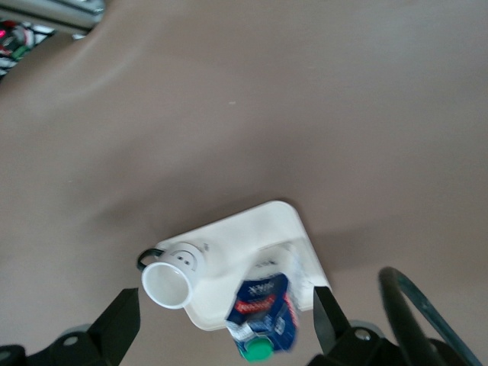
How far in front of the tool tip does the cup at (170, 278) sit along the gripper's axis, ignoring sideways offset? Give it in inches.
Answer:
14.5in
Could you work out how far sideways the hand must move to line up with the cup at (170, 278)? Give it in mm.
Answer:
126mm to the left
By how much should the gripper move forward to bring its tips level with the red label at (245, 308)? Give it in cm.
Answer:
18.4cm
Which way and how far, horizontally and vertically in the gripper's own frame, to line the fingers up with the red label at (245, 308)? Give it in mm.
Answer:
12mm to the right, 114mm down
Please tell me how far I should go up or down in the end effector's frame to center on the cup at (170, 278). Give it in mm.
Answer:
160mm down
